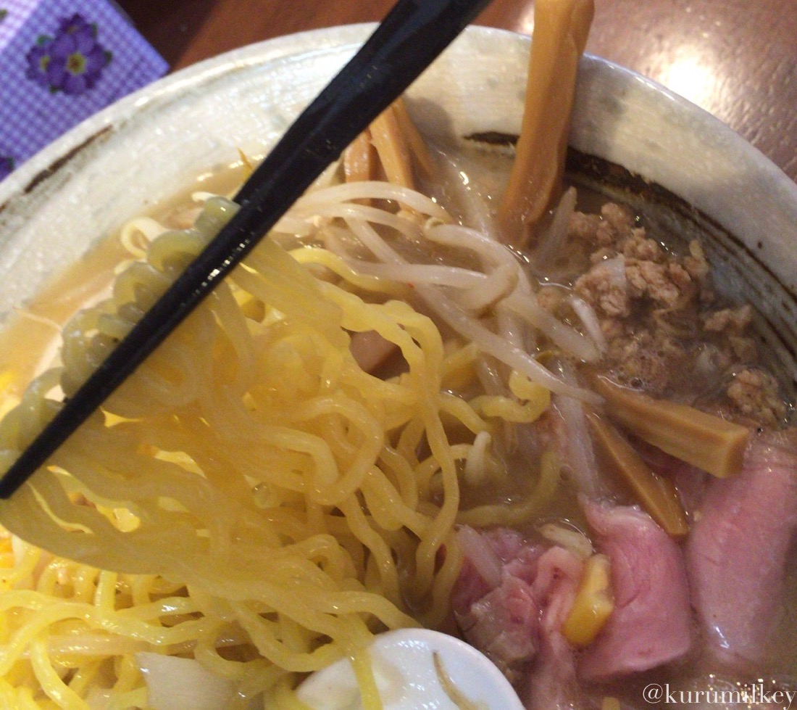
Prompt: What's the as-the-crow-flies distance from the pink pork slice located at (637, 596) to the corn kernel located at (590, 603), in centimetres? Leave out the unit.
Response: 0.9

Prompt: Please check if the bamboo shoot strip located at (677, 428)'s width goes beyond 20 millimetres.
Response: No.

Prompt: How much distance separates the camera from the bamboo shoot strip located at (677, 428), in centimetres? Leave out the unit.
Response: 16.4

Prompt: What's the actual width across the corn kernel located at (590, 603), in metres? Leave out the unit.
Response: 0.007

